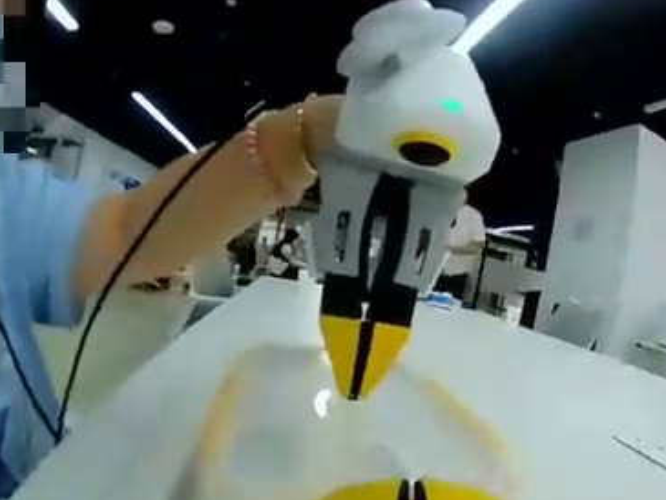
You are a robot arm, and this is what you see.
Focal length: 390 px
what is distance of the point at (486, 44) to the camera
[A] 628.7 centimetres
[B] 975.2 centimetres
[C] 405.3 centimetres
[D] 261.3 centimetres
D
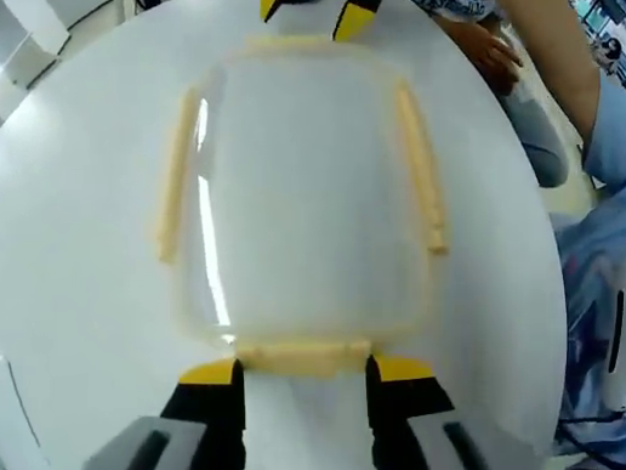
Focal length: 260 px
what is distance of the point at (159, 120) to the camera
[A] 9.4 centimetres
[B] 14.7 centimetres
B
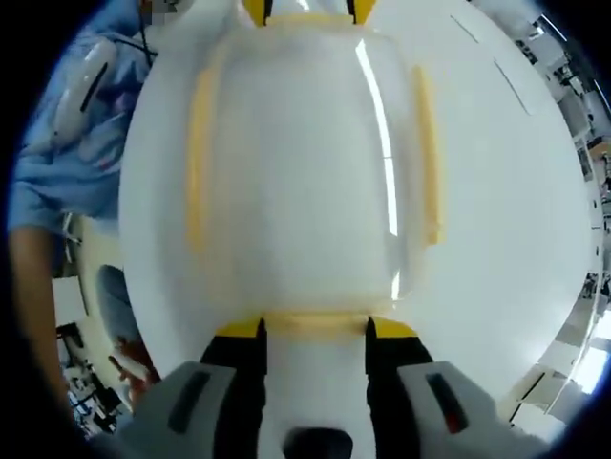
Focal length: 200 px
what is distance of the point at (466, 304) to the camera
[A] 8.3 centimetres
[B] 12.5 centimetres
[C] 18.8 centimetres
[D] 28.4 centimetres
B
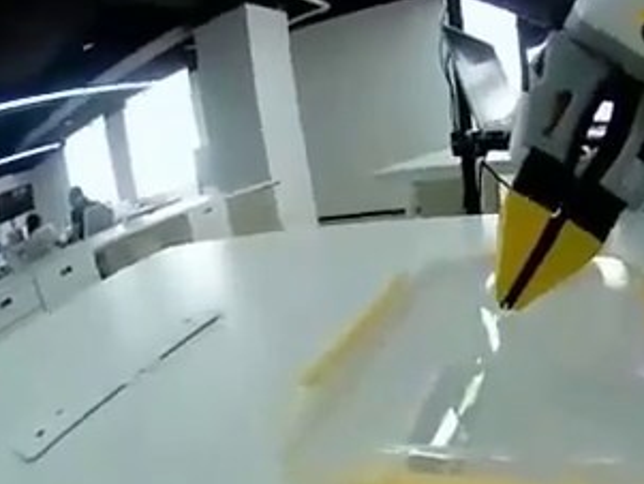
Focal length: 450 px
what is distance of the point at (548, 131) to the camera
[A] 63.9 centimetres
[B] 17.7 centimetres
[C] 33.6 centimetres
B
